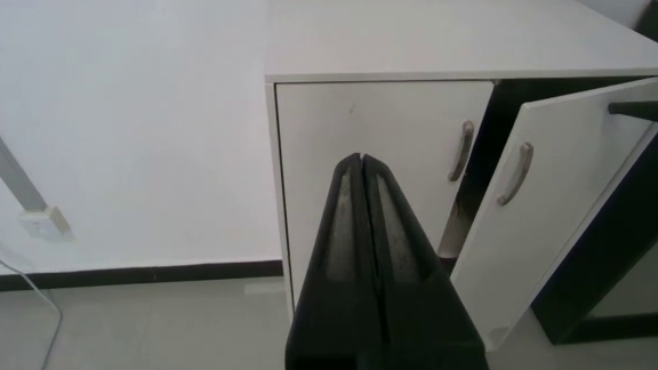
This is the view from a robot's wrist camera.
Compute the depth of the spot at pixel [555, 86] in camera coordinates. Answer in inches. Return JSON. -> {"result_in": 15.8}
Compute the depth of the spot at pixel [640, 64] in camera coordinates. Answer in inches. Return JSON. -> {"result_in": 15.5}
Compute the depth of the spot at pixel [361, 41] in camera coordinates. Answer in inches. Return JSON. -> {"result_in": 16.2}
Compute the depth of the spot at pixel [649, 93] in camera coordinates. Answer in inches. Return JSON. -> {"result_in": 16.0}
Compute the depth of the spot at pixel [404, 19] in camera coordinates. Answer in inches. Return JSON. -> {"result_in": 18.7}
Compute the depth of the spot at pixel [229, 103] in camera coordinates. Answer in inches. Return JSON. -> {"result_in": 25.5}
